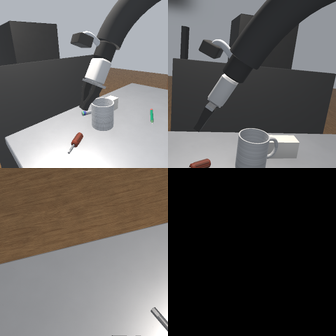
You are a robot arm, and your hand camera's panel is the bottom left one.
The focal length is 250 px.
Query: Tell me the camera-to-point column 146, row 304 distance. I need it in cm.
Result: From the viewpoint of this photo, point column 146, row 304 is 27.6 centimeters away.
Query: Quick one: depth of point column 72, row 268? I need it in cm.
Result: Point column 72, row 268 sits 31.9 centimeters from the camera.
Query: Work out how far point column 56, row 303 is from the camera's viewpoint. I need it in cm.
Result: Along the camera's viewing axis, point column 56, row 303 is 30.7 centimeters out.
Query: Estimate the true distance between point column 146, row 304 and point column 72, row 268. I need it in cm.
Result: A straight line from point column 146, row 304 to point column 72, row 268 would be 9.9 centimeters long.
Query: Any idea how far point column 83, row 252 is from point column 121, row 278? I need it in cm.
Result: Taking depth into account, point column 83, row 252 and point column 121, row 278 are 5.9 centimeters apart.
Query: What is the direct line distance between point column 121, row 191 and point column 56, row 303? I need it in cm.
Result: The segment joining point column 121, row 191 and point column 56, row 303 has a length of 107.4 centimeters.
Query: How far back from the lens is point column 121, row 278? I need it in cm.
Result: The camera sees point column 121, row 278 at a depth of 29.7 centimeters.
